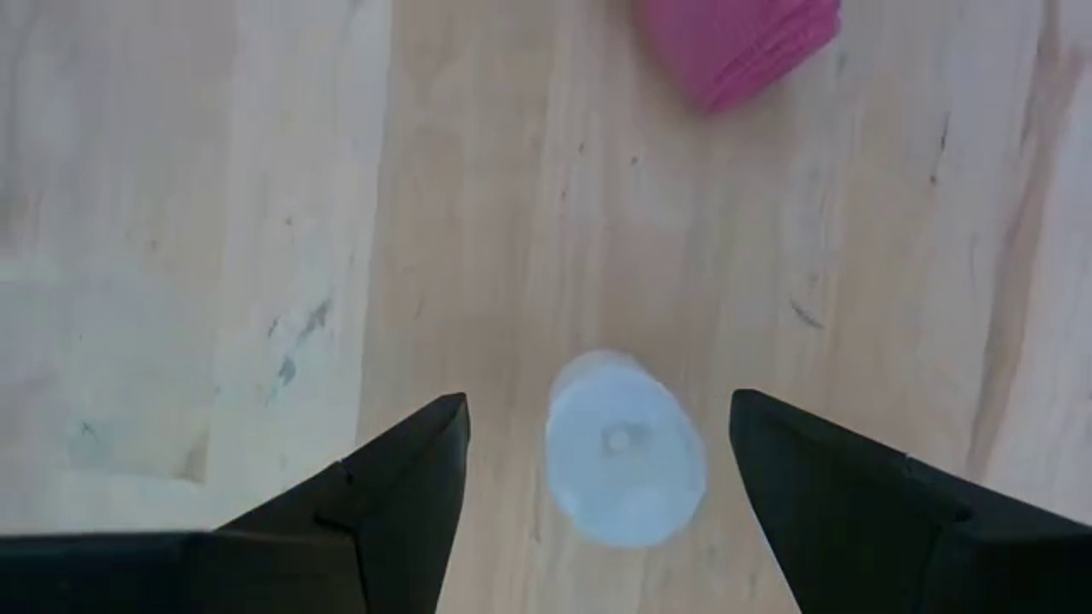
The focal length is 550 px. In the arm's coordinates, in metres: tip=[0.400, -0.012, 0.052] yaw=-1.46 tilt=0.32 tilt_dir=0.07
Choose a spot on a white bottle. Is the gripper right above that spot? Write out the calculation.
White bottle: at (623, 442)
Where the gripper would land: (601, 409)
Error right in the picture: about 0.003 m
Error up in the picture: about -0.006 m
Picture right, in the arm's axes = (cos(yaw), sin(yaw)) = (cos(-1.46), sin(-1.46)) = (0.111, -0.994)
Picture up, in the arm's axes = (-sin(yaw), cos(yaw)) = (0.994, 0.111)
Move = error right * picture right + error up * picture up = 0.003 * (0.111, -0.994) + (-0.006) * (0.994, 0.111) = (-0.006, -0.004) m
Target = tip + move = (0.400, -0.012) + (-0.006, -0.004) = (0.394, -0.016) m
Length of the move = sqrt((-0.006)^2 + (-0.004)^2) = 0.007 m
Lined up (within 0.02 m)? 0.007 < 0.02, so yes
